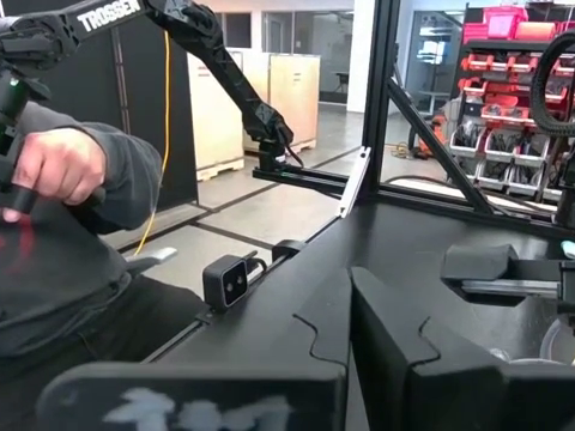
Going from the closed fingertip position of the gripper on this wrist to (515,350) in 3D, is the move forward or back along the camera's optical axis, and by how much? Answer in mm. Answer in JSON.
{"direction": "forward", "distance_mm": 262}

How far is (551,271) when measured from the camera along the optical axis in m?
0.179

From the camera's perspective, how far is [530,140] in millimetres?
1903

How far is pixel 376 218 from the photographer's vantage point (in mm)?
672

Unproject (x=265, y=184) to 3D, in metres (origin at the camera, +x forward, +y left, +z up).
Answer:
(3.278, 0.180, 0.255)

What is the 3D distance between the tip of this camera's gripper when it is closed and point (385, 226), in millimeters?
552

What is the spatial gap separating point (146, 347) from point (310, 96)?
3355 millimetres

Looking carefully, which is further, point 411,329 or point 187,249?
point 187,249

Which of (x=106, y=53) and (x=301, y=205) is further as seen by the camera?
(x=301, y=205)

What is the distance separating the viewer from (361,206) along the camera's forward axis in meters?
0.726

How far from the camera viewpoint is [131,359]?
699mm

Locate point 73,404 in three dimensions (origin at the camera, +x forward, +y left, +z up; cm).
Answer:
(3.8, 2.0, -1.8)

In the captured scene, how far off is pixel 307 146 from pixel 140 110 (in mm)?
1958

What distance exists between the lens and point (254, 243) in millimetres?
2281

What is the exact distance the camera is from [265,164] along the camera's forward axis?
87.0cm

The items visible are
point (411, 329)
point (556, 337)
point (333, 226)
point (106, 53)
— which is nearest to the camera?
point (411, 329)

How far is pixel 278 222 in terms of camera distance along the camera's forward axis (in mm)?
2591

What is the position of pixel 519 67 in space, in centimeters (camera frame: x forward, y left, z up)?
(183.9, -113.5, 72.5)

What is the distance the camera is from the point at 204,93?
2.985m

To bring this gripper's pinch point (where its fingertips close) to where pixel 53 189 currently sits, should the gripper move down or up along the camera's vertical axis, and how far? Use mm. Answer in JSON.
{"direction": "up", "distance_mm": 44}

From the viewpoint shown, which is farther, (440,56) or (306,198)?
(440,56)

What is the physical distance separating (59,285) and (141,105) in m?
1.756

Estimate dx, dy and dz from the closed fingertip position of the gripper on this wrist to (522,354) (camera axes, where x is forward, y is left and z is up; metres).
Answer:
(0.255, -0.212, -0.116)

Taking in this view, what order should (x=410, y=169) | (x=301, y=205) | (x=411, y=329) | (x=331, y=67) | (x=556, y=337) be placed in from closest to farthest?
(x=411, y=329), (x=556, y=337), (x=301, y=205), (x=410, y=169), (x=331, y=67)

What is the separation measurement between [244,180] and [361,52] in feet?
8.402

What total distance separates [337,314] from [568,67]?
7.277 ft

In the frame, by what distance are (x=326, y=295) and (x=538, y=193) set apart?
86.02 inches
